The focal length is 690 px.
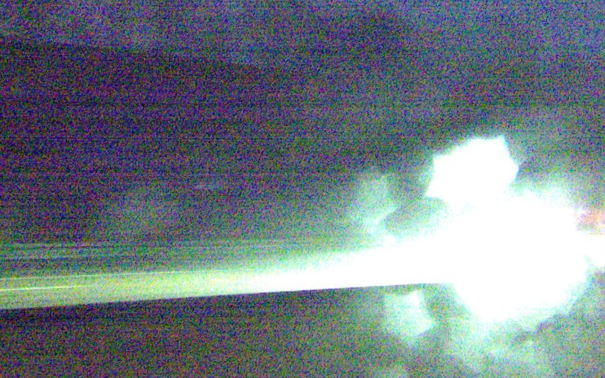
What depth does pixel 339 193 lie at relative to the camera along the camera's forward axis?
3678cm

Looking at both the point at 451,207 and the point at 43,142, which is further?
the point at 451,207

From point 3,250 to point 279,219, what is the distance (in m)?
13.7

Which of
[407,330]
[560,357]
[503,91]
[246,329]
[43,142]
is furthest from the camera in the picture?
[503,91]

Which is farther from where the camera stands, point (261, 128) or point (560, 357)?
point (261, 128)

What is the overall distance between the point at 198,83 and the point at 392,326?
41.1 meters

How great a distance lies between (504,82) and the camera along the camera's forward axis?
188 ft

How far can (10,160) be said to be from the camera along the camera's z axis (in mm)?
31566

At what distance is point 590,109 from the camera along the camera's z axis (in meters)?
61.8

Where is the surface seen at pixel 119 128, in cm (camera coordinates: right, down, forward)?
(-956, -303, 3616)

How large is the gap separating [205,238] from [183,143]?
8377 millimetres

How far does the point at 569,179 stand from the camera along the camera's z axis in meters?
39.8

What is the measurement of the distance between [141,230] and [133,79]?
14.8 metres

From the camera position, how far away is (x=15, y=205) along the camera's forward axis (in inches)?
1137

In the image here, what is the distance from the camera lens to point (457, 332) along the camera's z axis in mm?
4032

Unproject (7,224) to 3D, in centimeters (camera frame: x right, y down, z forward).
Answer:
(-1176, 137, 2772)

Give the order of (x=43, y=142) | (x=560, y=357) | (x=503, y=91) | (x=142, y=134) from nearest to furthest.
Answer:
(x=560, y=357), (x=43, y=142), (x=142, y=134), (x=503, y=91)

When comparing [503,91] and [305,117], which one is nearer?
[305,117]

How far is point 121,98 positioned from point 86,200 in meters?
9.78

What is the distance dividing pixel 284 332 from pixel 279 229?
29.6 m

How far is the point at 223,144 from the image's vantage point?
37423 mm

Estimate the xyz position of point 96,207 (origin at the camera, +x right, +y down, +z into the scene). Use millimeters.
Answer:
(-9042, 799, 30337)

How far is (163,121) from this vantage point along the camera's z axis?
39324 mm
